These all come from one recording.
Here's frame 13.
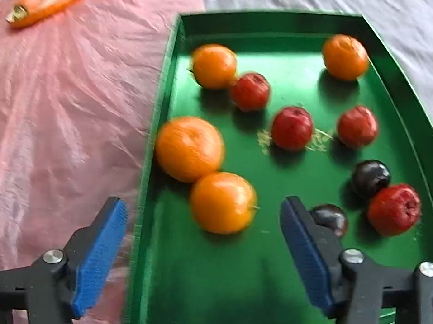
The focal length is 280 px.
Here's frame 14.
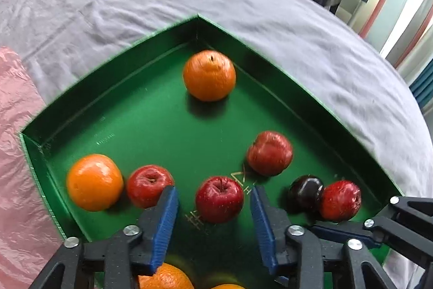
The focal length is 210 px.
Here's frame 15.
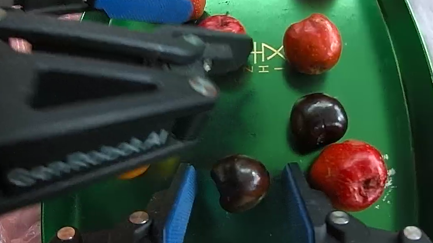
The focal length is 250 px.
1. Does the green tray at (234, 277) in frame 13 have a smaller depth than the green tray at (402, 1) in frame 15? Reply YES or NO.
NO.
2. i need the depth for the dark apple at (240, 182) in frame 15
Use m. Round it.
~0.11 metres.
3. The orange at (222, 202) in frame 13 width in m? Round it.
~0.04 metres.
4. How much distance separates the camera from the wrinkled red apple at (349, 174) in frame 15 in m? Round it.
~0.09 metres.
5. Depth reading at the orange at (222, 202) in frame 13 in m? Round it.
~0.15 metres.
